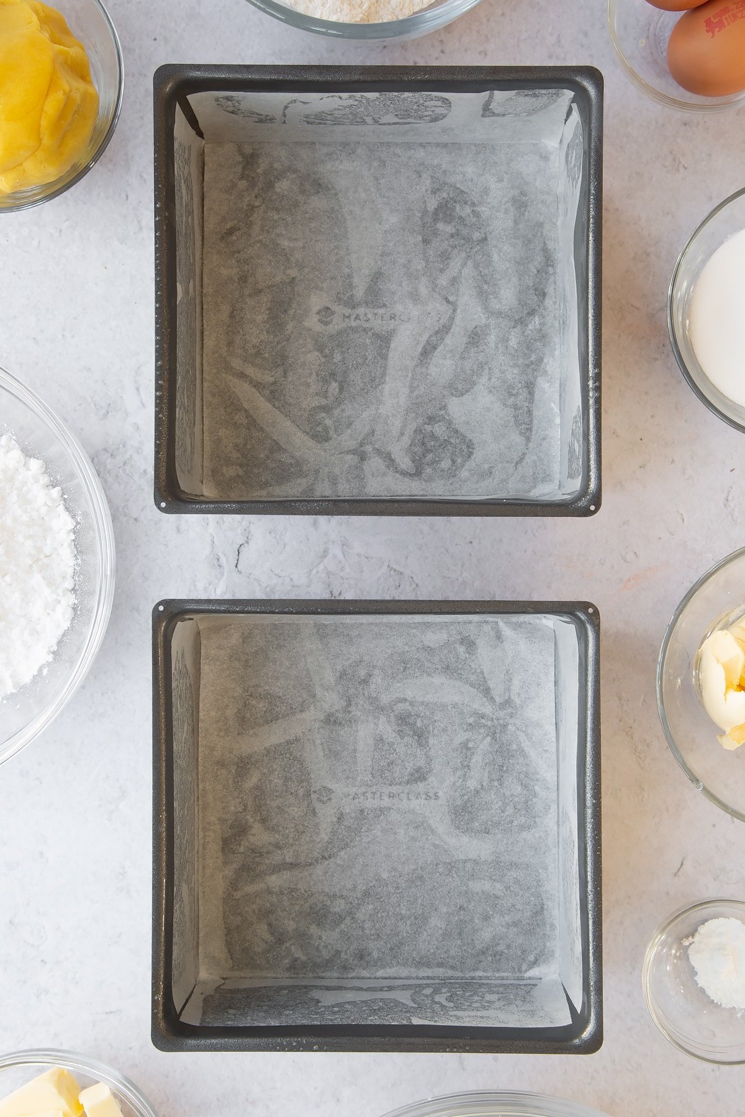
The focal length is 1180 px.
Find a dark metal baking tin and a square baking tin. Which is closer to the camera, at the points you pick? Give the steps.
Dark metal baking tin: at (371, 80), depth ≈ 54.1 cm
Square baking tin: at (379, 290), depth ≈ 60.4 cm
Compare the depths: 54.1 < 60.4
Answer: dark metal baking tin
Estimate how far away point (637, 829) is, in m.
0.628
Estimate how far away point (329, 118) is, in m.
0.576
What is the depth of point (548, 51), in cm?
61.6
